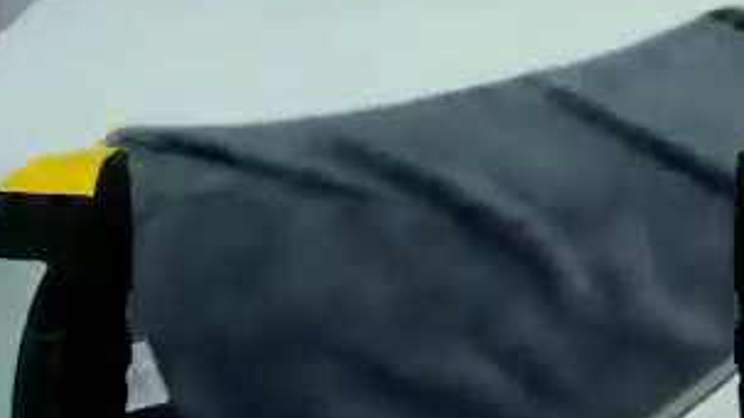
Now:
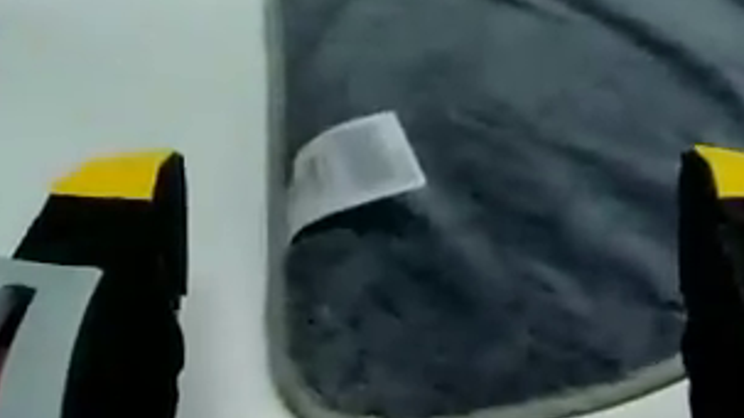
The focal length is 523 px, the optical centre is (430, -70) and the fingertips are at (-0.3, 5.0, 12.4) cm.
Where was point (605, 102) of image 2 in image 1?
[390, 289]
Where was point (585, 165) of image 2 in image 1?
[348, 364]
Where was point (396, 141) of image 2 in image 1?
[146, 366]
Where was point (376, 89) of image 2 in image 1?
[170, 306]
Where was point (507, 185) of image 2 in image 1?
[269, 389]
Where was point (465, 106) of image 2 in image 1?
[245, 318]
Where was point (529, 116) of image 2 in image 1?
[306, 320]
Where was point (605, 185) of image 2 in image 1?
[362, 381]
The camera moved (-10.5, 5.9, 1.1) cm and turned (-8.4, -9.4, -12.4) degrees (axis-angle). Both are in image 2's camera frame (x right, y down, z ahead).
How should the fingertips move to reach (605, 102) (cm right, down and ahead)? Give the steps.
In image 1: (390, 289)
Lens distortion: too large to triangulate
Estimated depth ≈ 23.4 cm
Right of the camera ≈ 8.5 cm
Down from the camera ≈ 8.3 cm
From the fingertips = (right, down, depth) − fingertips = (8.5, 8.3, 23.4) − (-0.3, 5.0, 12.4) = (8.8, 3.3, 11.0) cm
Would the fingertips close on that exact spot? no
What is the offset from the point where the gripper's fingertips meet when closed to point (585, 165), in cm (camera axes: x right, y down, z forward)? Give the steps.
In image 1: (348, 364)
Lens distortion: too large to triangulate
Estimated depth ≈ 18.8 cm
Right of the camera ≈ 6.2 cm
Down from the camera ≈ 9.4 cm
From the fingertips = (right, down, depth) − fingertips = (6.2, 9.4, 18.8) − (-0.3, 5.0, 12.4) = (6.5, 4.4, 6.4) cm
Would the fingertips close on that exact spot? no
